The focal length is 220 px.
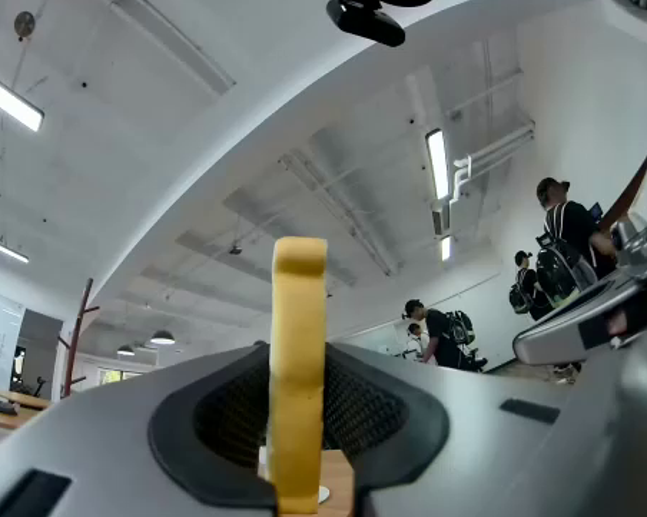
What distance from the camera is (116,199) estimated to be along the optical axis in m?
2.248

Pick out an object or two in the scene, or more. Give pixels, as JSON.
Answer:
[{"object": "bread", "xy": [298, 358]}]

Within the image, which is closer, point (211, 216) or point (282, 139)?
point (282, 139)

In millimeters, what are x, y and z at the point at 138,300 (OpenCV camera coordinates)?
(-4449, 1110, 4113)

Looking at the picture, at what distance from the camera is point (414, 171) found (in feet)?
10.155

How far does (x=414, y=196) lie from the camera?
3.640 m

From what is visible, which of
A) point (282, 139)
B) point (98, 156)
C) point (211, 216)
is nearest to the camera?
point (282, 139)

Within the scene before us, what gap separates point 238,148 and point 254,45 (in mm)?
1356

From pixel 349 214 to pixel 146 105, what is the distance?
313.8 cm

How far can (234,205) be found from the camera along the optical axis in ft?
9.504

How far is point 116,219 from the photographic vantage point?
2503 mm

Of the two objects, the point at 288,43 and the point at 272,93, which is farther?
the point at 272,93

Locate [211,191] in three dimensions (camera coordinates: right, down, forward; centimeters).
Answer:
(-62.3, -37.5, 106.7)

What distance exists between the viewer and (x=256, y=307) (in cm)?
639.7

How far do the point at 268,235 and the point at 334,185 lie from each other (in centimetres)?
153.6

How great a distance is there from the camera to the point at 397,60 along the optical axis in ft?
2.362

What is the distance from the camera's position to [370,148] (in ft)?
8.518

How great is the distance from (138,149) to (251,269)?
3345 mm
